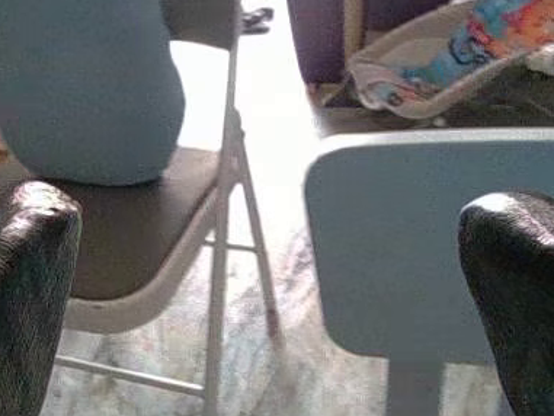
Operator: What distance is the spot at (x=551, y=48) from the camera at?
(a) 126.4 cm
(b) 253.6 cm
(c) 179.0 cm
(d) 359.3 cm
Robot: a
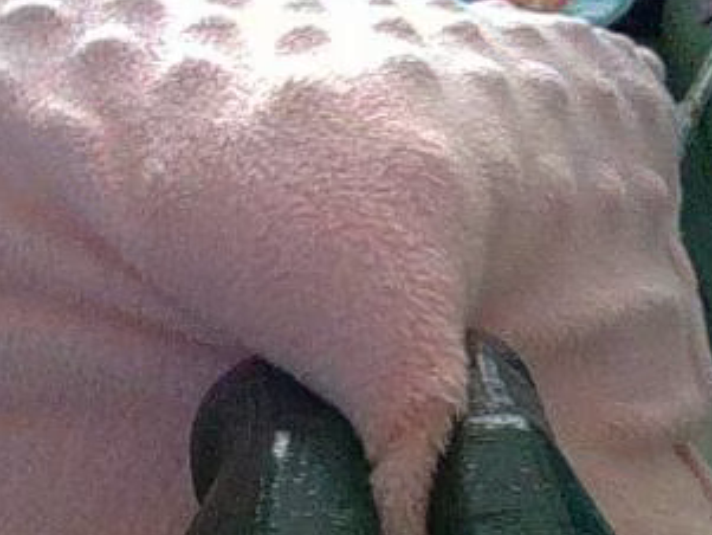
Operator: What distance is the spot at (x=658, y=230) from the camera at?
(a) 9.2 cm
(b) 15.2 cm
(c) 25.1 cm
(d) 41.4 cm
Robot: b
